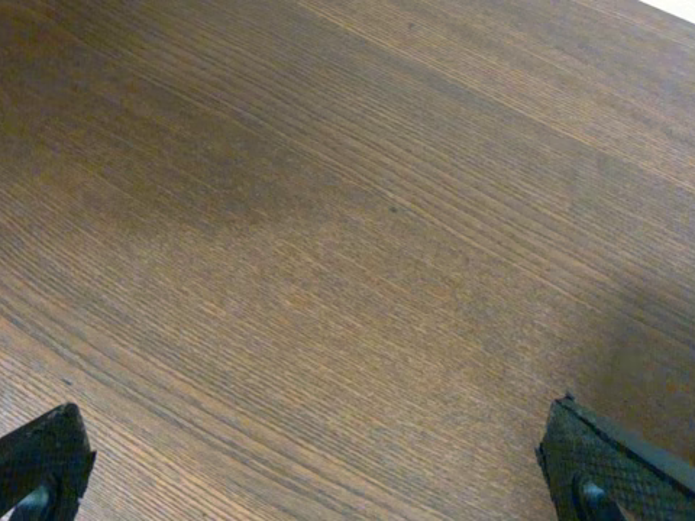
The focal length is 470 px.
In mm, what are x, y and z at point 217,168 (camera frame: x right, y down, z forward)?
(-78, -55, 277)

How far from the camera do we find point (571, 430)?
8.8 cm

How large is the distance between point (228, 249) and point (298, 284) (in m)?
0.044

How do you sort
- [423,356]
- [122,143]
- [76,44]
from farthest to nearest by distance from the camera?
[76,44]
[122,143]
[423,356]

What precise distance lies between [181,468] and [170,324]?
7.0 cm

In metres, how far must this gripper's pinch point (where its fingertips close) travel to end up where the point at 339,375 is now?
0.149

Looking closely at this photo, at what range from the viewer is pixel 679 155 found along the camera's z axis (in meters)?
0.319

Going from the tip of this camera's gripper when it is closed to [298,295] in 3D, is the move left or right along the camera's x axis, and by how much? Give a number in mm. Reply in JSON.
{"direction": "left", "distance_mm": 20}

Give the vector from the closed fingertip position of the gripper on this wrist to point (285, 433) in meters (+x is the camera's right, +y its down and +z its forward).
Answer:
(-0.024, 0.051, 0.133)

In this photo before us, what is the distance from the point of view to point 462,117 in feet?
1.019

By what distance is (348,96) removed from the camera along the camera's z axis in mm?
307

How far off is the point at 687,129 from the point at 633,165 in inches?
2.15

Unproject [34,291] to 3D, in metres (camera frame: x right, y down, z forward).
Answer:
(-0.166, 0.016, 0.238)

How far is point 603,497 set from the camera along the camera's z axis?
8.0cm

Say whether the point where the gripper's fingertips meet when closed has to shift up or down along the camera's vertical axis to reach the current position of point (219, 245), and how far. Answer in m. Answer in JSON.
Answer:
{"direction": "up", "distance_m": 0.043}

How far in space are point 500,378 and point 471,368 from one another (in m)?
0.016

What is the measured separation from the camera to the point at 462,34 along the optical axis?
338 mm

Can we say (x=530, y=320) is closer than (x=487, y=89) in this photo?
Yes

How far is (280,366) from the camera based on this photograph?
0.239m

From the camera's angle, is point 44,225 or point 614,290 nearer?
point 44,225

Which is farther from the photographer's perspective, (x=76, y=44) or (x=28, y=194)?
(x=76, y=44)

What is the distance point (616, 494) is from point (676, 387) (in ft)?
0.758

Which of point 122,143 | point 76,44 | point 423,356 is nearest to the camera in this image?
point 423,356

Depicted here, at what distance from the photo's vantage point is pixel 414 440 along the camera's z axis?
0.234 meters

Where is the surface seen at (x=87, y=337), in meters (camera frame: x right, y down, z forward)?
(-0.133, 0.040, 0.233)

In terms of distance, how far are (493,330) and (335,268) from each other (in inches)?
3.63

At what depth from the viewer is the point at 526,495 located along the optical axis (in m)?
0.231
